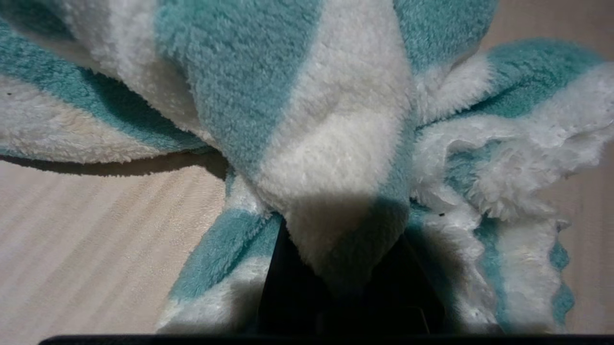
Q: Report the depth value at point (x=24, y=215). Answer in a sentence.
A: I'd estimate 105mm.
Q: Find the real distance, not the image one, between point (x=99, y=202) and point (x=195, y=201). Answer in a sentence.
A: My estimate is 34mm.
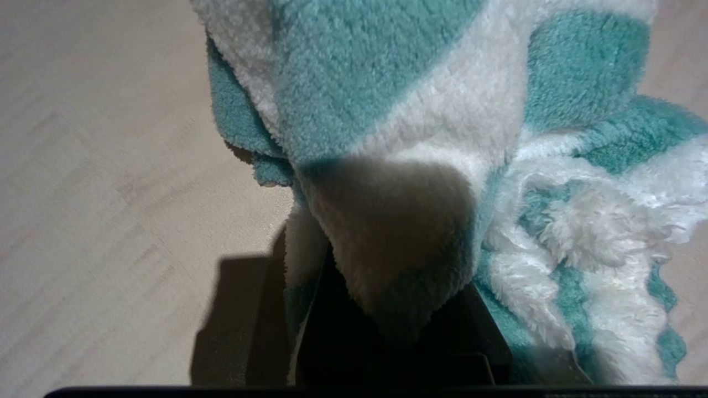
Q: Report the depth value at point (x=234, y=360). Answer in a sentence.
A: I'd estimate 111mm.
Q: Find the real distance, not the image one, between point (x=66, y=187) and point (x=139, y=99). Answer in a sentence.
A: My estimate is 39mm.
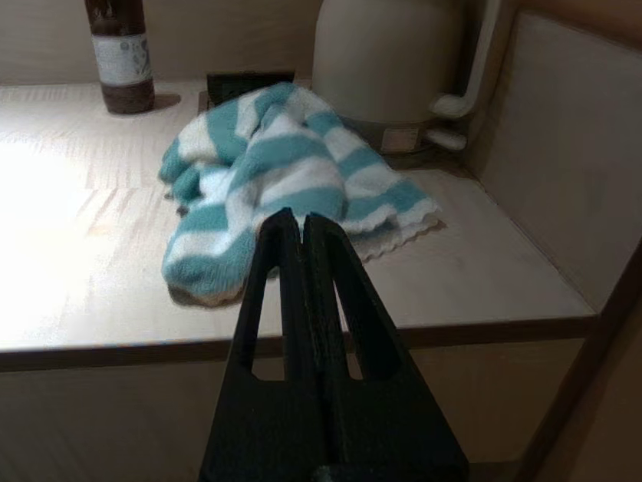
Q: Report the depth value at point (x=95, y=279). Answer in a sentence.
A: I'd estimate 333mm.
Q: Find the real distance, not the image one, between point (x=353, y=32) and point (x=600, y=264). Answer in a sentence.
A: My estimate is 270mm.
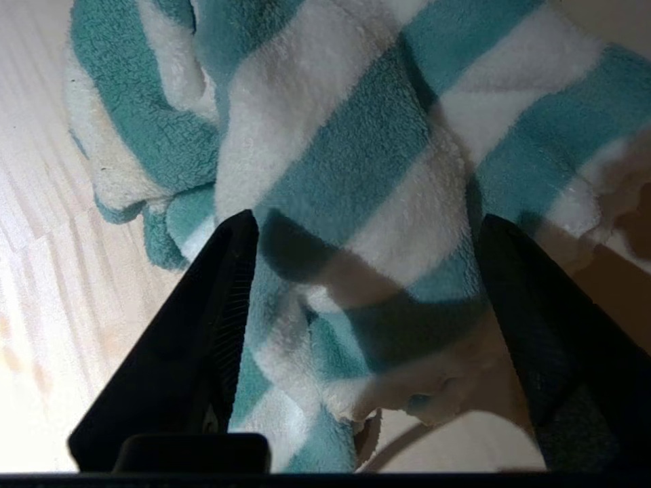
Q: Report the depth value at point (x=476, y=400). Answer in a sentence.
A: I'd estimate 180mm.
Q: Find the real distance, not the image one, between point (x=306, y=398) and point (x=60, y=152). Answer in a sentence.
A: My estimate is 197mm.
